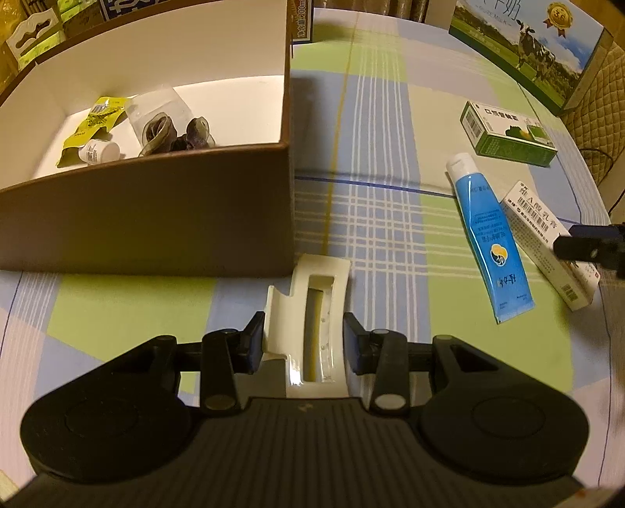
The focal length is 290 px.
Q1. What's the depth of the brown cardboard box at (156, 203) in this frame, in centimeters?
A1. Around 11.1 centimeters.

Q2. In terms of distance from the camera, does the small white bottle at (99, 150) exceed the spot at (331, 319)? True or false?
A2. True.

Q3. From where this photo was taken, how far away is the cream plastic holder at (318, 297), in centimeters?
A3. Around 16.3 centimeters.

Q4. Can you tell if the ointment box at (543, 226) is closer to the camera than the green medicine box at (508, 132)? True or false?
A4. True.

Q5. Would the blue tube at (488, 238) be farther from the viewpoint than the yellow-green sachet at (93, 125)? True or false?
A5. False.

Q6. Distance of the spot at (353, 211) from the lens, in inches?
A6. Around 8.7 inches.

